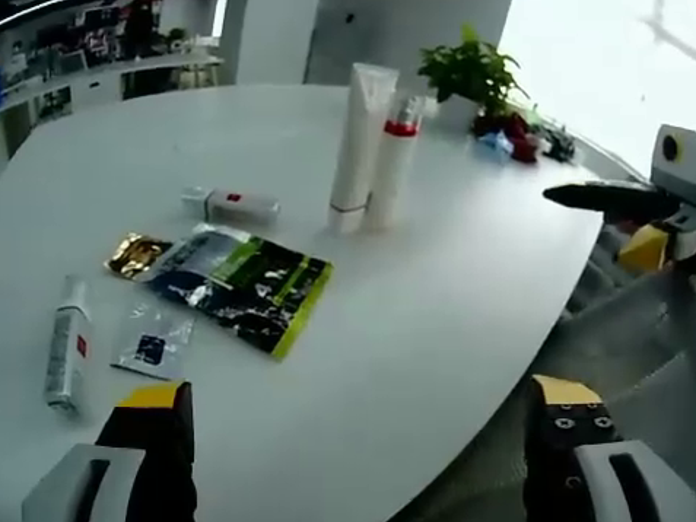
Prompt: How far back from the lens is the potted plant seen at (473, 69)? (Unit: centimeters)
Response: About 80.7 cm.

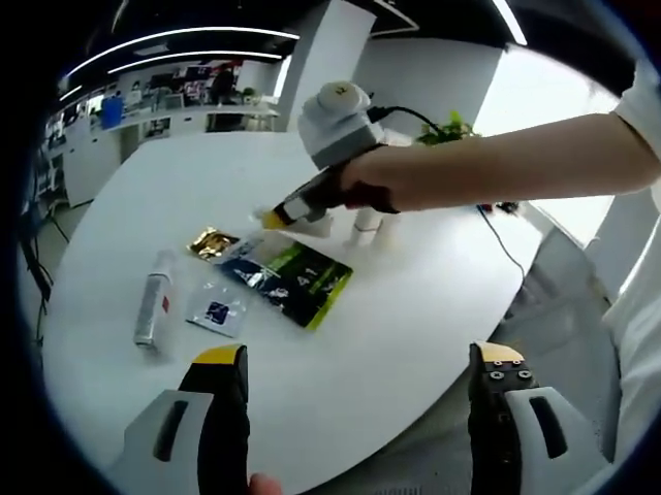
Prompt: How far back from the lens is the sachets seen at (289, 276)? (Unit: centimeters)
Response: About 25.7 cm.

